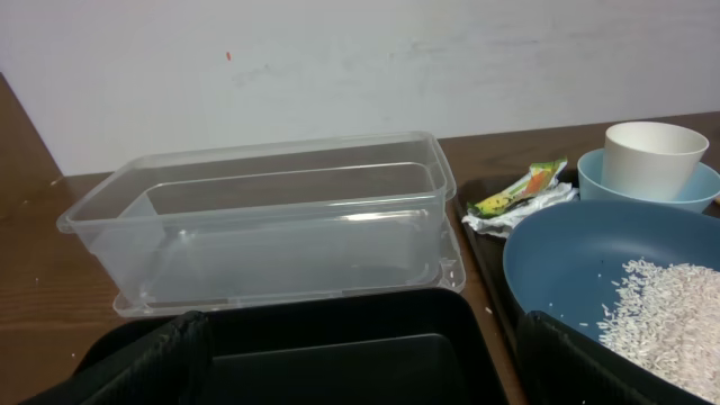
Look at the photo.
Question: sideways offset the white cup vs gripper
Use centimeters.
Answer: right by 25.2

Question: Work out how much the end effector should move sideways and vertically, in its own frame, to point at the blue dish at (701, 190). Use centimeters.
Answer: right by 31.4 / down by 6.5

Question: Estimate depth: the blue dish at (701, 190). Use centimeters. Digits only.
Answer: 33.5

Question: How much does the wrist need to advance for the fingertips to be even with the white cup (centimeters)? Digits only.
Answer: 23.2

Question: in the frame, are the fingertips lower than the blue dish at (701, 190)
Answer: yes

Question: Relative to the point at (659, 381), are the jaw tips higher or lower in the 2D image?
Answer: higher

